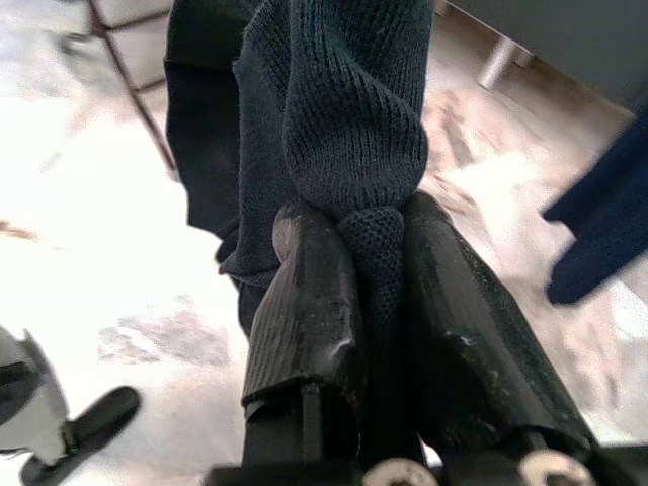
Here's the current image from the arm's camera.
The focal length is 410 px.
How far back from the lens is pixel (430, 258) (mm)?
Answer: 63
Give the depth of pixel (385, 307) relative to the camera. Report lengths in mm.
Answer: 65
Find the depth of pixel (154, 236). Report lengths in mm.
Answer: 903
